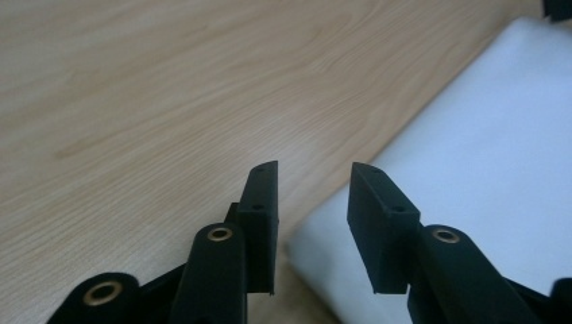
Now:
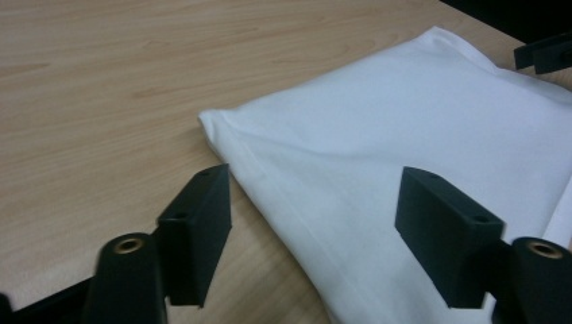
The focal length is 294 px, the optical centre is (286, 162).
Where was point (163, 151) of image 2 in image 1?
[100, 233]
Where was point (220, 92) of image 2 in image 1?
[168, 126]
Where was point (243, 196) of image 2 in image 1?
hidden
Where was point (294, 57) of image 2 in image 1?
[256, 56]
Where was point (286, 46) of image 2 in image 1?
[245, 43]
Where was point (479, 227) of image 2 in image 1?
on the gripper
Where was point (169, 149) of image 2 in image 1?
[107, 227]
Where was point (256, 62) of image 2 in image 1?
[211, 73]
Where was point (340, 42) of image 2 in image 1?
[309, 24]
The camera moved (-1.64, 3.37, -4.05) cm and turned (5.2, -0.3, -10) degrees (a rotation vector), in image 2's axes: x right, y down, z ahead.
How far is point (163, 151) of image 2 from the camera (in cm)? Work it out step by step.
Match in image 1: (100, 233)
Lens distortion: small
With the camera's turn undone = (100, 233) rotated by (-5.2, 0.3, 10) degrees = (86, 227)
Shift in x = 86 - 163 = -77 px
Pixels from centre = 86 - 286 = -200 px
Depth = (focal length * move right - pixels from centre * move ahead) / shift = (294 * (-1.64) - (-200) * (-4.05)) / (-77) = (-482.16 - 810) / (-77) = -1292.16 / (-77) = 16.8 cm
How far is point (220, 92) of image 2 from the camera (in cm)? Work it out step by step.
Match in image 1: (168, 126)
Lens distortion: small
With the camera's turn undone = (168, 126) rotated by (-5.2, 0.3, 10) degrees = (177, 133)
Shift in x = 177 - 220 = -43 px
Pixels from centre = 177 - 286 = -109 px
Depth = (focal length * move right - pixels from centre * move ahead) / shift = (294 * (-1.64) - (-109) * (-4.05)) / (-43) = (-482.16 - 441.45) / (-43) = -923.61 / (-43) = 21.5 cm
